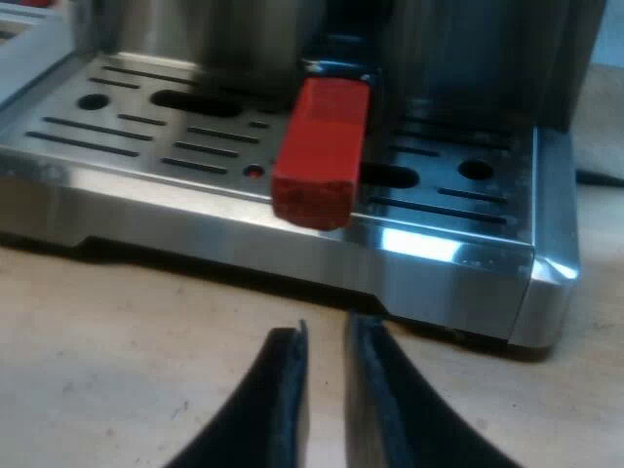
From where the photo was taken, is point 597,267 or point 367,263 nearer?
point 367,263

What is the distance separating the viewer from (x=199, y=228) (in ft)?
0.93

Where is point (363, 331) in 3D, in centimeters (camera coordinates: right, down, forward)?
(0.8, 1.6, 10.7)

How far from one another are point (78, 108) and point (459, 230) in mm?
218

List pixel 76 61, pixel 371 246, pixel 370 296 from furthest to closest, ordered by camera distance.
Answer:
1. pixel 76 61
2. pixel 370 296
3. pixel 371 246

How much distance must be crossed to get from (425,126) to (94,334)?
20.4cm

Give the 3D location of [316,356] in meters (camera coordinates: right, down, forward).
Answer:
(-0.002, 0.054, 0.288)

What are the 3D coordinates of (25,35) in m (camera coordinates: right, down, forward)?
(-0.199, -0.141, 0.405)

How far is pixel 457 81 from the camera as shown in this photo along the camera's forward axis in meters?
0.33

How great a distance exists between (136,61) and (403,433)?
1.148 feet

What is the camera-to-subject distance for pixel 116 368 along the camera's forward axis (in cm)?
28.1

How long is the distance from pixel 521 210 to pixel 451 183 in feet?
0.11

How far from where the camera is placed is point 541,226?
26.8cm

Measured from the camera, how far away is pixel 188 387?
0.899 ft

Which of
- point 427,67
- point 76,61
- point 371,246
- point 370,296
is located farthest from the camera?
point 76,61

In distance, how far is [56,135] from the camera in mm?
312

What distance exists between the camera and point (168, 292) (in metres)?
0.32

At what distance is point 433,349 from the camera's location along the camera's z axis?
0.961 feet

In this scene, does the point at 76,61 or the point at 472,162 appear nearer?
the point at 472,162

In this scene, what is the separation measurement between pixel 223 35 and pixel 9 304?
190 mm

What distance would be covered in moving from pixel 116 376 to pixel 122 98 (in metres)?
0.16

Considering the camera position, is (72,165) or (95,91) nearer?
(72,165)

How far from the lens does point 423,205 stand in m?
0.28
